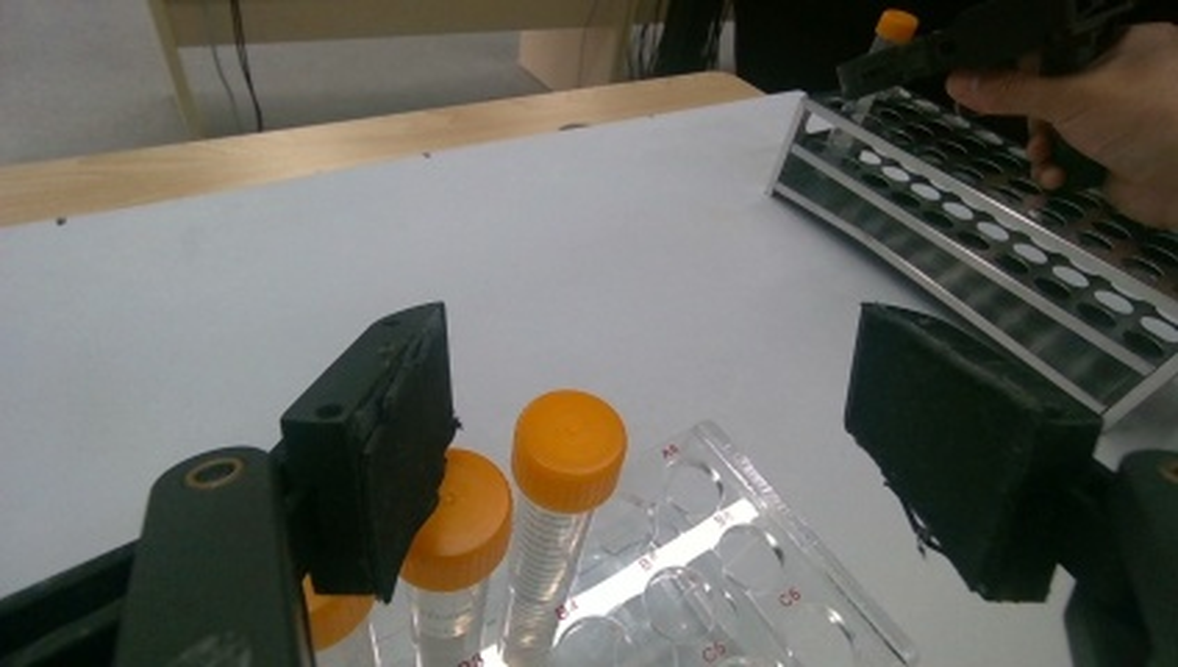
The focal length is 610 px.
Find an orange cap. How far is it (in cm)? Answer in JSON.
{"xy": [570, 429], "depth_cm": 11.1}
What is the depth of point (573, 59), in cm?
188.0
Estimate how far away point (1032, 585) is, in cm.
7.2
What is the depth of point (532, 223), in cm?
36.8
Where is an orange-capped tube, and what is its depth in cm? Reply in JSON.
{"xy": [459, 543], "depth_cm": 8.5}
